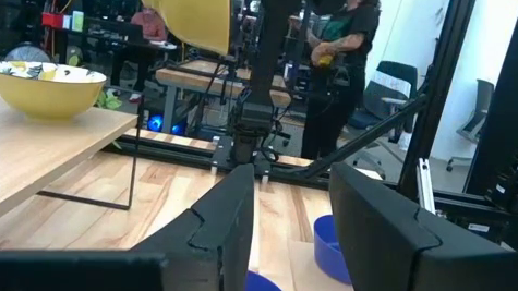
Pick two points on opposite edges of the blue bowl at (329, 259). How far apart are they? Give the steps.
Real size: about 9.0 cm
Opposite edges: (318, 219), (335, 278)
Size in pixels = sqrt((335 - 318)^2 + (278 - 219)^2) = 61 px
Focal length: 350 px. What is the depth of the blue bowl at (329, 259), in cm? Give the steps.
Depth = focal length * real size / size in pixels = 350 * 9.0 / 61 = 51.6 cm
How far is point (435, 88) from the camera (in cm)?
71.6
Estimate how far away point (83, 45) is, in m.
3.663
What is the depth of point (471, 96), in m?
3.714
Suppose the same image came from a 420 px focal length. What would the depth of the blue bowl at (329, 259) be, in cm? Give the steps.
Depth = focal length * real size / size in pixels = 420 * 9.0 / 61 = 62.0 cm
